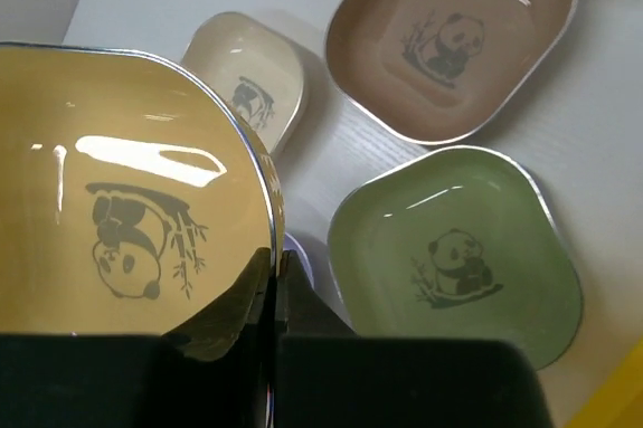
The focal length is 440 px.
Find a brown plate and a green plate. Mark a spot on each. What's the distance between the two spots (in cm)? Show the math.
Brown plate: at (445, 24), depth ≈ 31.6 cm
Green plate: at (447, 249), depth ≈ 30.7 cm
Difference in the image plane ≈ 16.3 cm
Depth difference = 31.6 - 30.7 = 0.9 cm
Total distance = √(difference in the image plane² + depth difference²) = √(16.3² + 0.9²) = 16.3 cm
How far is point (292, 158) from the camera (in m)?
0.381
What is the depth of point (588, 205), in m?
0.266
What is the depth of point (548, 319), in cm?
26.3
